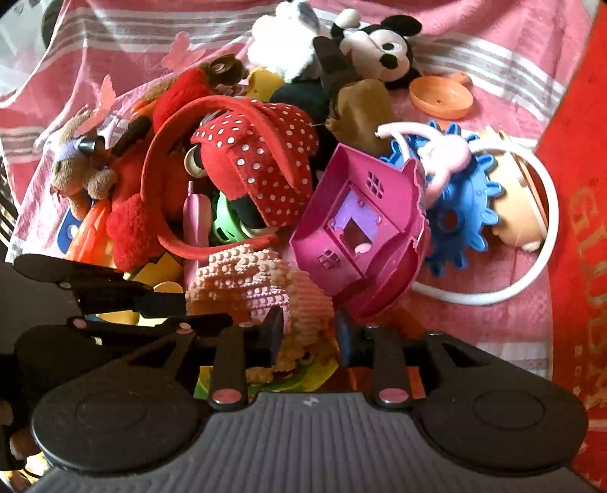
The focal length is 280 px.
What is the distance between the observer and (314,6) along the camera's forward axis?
0.341m

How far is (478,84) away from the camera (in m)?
0.330

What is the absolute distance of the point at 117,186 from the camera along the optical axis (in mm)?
219

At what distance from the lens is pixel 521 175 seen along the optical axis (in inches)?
5.86

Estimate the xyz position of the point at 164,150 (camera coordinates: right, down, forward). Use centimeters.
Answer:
(-13.4, -8.9, 22.1)

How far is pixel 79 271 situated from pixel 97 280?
0.050ft

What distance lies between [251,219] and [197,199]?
0.061 metres

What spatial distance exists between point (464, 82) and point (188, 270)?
448 mm

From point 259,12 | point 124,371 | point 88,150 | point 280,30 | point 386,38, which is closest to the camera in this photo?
point 124,371

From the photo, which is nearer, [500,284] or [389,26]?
[500,284]

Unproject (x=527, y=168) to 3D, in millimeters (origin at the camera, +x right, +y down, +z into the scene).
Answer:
(149, -56, 149)

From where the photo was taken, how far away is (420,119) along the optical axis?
313 millimetres

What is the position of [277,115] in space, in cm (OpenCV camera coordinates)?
(-2.7, -10.3, 20.0)

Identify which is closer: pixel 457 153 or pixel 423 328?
pixel 457 153

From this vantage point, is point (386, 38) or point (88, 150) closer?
point (88, 150)

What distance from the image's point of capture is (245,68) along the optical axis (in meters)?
0.262

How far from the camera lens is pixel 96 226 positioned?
21.9 centimetres

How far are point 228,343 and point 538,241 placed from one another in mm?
224

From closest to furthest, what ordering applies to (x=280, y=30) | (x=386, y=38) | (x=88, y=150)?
(x=88, y=150) < (x=280, y=30) < (x=386, y=38)

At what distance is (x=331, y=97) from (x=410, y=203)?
5.35 inches

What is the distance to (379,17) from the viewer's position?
0.320 metres

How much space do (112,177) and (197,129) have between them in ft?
0.325

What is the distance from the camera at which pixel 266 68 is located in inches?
11.48
